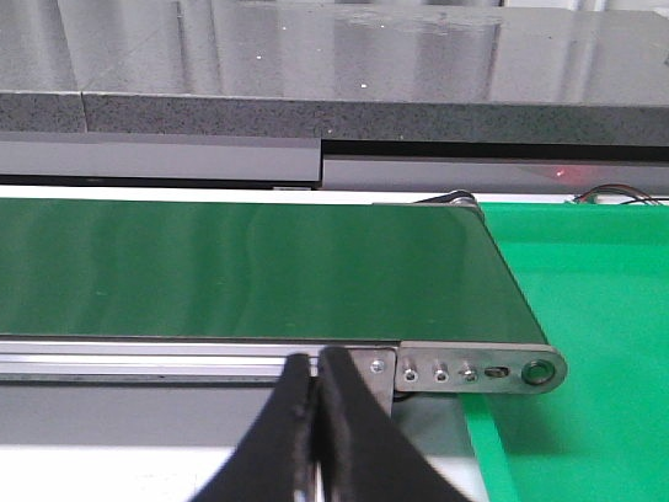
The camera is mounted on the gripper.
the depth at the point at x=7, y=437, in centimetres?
About 32.2 cm from the camera.
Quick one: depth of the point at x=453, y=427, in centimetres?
Around 34.4 cm.
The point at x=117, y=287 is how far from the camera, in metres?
Depth: 0.324 m.
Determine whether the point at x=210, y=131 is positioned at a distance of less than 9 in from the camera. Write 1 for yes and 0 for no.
0
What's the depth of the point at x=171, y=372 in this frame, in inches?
The depth is 11.6 in.
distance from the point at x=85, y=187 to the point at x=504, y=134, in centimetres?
Approximately 41.2 cm.
